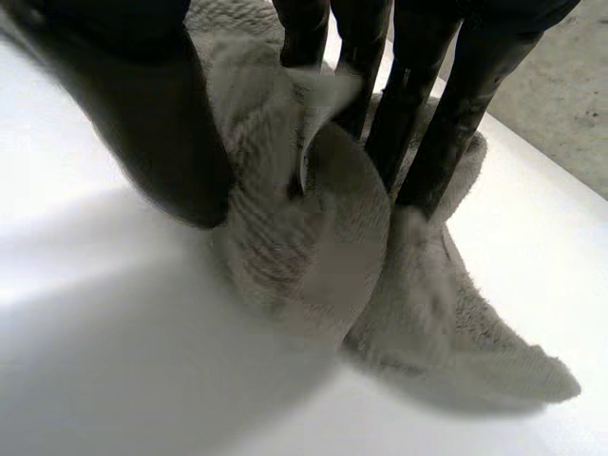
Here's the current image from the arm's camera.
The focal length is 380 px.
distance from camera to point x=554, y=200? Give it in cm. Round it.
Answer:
~42 cm.
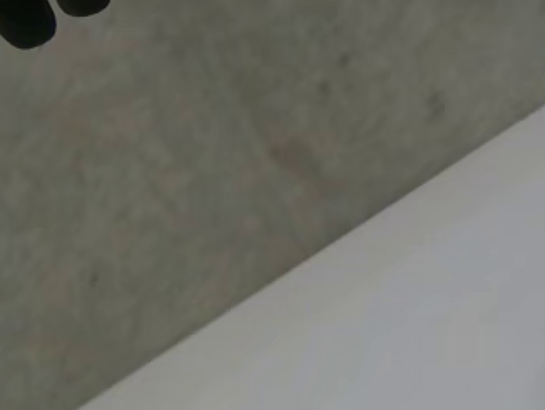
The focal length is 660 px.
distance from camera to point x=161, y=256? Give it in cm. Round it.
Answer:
~66 cm.
